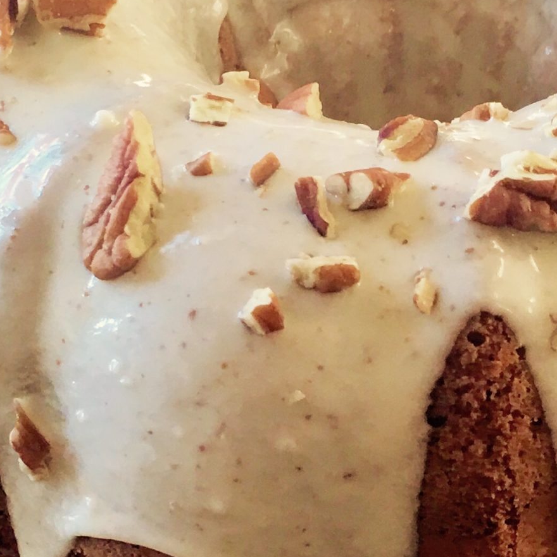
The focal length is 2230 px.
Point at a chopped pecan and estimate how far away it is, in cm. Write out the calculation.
Pixel: (122, 203)
Edge pixels: (104, 279), (143, 117)
Apparent size = sqrt((143 - 104)**2 + (279 - 117)**2) = 167 px
Actual size ~ 3.0 cm
Distance = focal length * actual size / apparent size = 2230 * 3.0 / 167 = 40.1 cm
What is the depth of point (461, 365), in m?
0.399
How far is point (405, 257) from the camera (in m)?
0.400
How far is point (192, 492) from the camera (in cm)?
40.2
